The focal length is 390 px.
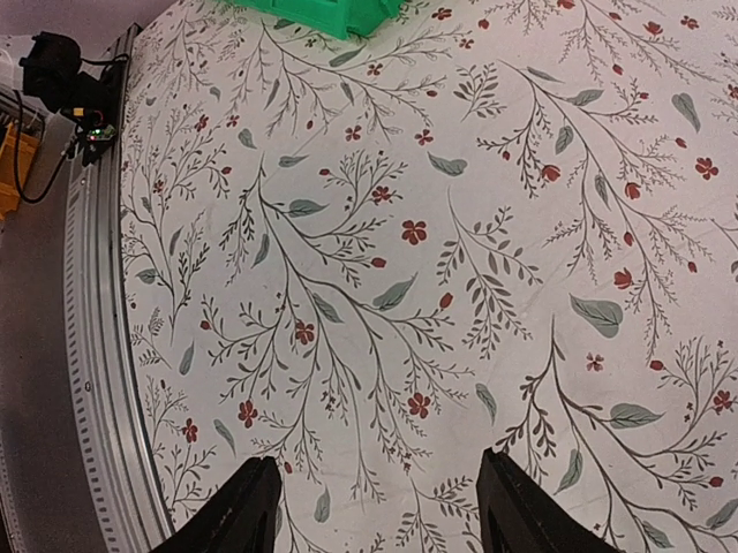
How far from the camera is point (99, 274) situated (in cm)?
36.1

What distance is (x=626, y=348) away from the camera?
182 millimetres

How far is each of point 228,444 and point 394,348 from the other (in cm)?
14.4

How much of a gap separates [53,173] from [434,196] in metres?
0.60

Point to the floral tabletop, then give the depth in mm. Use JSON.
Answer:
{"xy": [379, 232], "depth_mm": 251}

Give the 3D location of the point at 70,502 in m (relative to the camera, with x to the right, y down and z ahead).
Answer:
(-0.354, 0.271, 0.315)

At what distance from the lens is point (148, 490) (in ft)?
0.90

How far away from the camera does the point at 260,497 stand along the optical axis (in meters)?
0.09

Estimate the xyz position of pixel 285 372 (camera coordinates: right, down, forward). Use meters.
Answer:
(-0.057, 0.066, 0.252)

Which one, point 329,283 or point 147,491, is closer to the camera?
point 329,283

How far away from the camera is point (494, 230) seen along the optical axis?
0.736 ft

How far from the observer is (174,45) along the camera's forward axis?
1.403ft

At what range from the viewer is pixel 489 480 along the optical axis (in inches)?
3.52

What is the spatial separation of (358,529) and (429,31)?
14.49 inches

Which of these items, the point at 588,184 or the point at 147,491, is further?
the point at 147,491

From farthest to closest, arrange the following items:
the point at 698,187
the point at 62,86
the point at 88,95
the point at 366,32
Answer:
the point at 88,95 > the point at 62,86 > the point at 366,32 > the point at 698,187

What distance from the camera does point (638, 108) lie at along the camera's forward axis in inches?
8.04

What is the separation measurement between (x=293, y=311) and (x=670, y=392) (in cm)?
24.0
